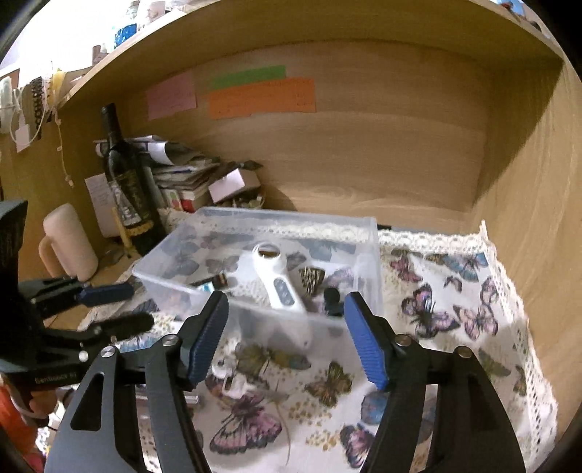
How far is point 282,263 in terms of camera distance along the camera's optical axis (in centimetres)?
27.5

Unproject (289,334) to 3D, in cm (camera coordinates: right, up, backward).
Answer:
(0.4, -7.9, -18.2)

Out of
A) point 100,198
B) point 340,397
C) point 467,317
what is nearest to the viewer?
point 340,397

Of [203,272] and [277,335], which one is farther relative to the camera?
[203,272]

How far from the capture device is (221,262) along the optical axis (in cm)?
33.3

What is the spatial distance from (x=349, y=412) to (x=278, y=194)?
0.387 meters

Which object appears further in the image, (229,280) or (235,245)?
(235,245)

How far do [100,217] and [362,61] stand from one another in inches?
23.64

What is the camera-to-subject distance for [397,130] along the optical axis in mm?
309

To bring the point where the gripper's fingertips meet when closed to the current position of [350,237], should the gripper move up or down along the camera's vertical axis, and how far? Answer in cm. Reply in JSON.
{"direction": "up", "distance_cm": 4.3}

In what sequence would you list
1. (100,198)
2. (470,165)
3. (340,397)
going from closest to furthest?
(340,397) < (470,165) < (100,198)

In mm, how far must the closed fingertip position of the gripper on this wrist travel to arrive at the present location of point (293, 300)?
114

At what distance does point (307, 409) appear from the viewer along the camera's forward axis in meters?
0.156

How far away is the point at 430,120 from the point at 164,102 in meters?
0.532

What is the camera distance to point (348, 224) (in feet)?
0.906

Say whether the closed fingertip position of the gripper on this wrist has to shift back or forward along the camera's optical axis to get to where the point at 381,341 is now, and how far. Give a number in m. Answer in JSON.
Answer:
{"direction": "back", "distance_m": 0.054}

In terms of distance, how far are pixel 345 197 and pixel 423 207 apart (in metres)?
0.155

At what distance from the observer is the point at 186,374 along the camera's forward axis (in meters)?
0.061

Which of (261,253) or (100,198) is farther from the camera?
(100,198)

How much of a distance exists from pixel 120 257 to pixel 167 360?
44.0 cm

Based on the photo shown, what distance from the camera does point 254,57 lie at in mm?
295

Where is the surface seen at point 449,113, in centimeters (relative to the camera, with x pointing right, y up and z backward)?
(27.4, 21.5, -25.4)

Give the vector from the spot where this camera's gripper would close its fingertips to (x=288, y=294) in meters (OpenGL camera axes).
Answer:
(0.002, -0.022, -0.117)

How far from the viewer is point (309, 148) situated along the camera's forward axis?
37.4 centimetres

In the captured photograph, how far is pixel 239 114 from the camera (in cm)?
36.8

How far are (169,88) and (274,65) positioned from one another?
240 mm

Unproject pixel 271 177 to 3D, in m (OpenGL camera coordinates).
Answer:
(-0.027, 0.124, -0.426)
